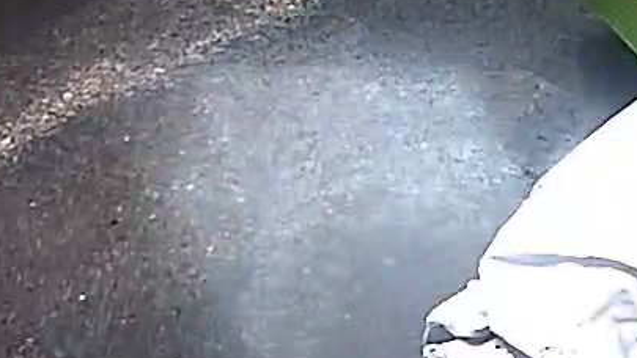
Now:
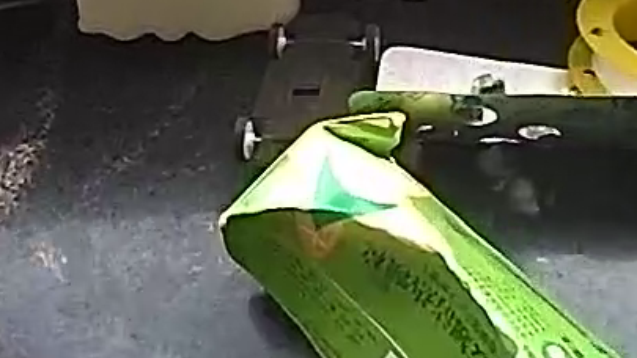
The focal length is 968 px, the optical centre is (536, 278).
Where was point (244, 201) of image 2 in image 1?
out of view
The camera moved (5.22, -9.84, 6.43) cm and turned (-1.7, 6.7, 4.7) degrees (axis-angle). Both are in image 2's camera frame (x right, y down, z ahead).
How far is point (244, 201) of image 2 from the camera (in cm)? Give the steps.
Same point in image 1: out of view, so can't triangulate
Depth ≈ 23.4 cm
